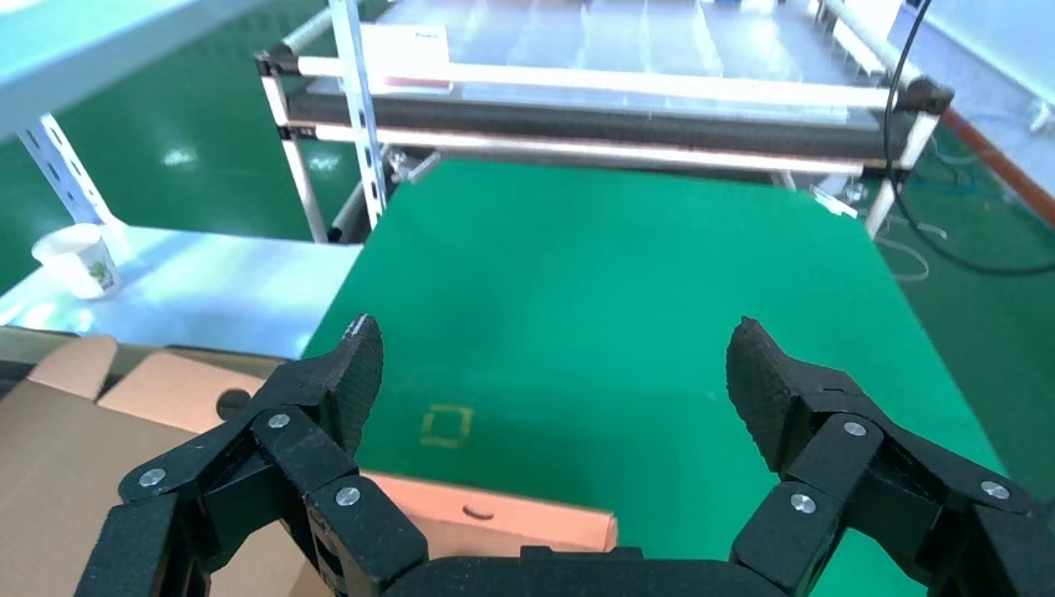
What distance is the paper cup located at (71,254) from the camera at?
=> I'd estimate 0.675 m.
